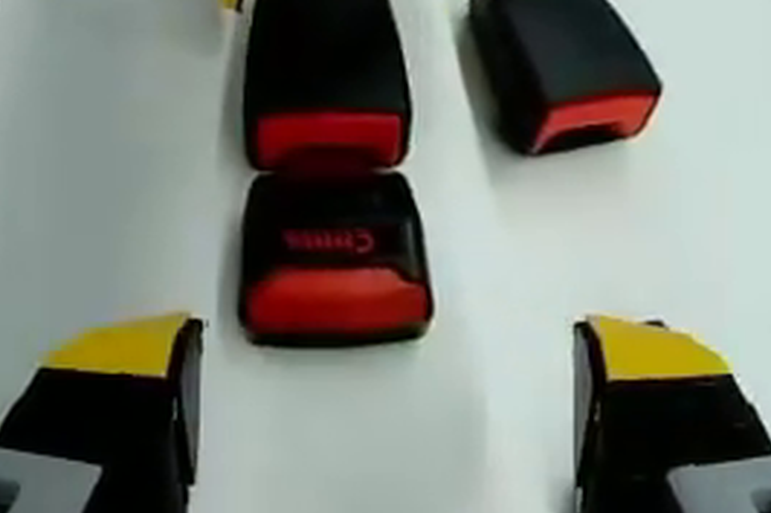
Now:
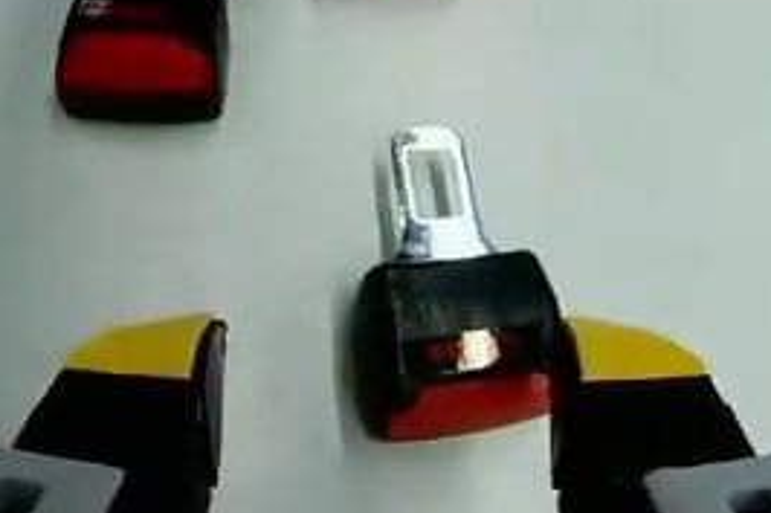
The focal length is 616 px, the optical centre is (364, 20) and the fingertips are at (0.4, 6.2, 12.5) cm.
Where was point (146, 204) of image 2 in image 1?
[355, 427]
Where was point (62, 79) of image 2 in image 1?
[248, 306]
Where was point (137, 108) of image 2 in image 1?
[339, 336]
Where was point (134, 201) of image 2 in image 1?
[342, 425]
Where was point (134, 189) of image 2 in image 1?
[340, 414]
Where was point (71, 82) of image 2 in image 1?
[265, 316]
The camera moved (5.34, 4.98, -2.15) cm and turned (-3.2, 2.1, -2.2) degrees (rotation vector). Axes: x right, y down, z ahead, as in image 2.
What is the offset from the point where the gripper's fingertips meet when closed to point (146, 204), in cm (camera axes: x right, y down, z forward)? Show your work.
Match in image 1: (355, 427)
Lens distortion: too large to triangulate
Depth by eye ~ 17.0 cm
Right of the camera ~ -6.5 cm
Down from the camera ~ 5.5 cm
Offset = (right, down, depth) - fingertips = (-6.5, 5.5, 17.0) - (0.4, 6.2, 12.5) = (-6.9, -0.7, 4.5) cm
Is that point where the fingertips would close? no
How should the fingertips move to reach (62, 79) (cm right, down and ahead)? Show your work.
Match in image 1: (248, 306)
Lens distortion: too large to triangulate
Depth by eye ~ 16.7 cm
Right of the camera ~ -9.0 cm
Down from the camera ~ 1.8 cm
Offset = (right, down, depth) - fingertips = (-9.0, 1.8, 16.7) - (0.4, 6.2, 12.5) = (-9.4, -4.4, 4.2) cm
Is that point where the fingertips would close? no
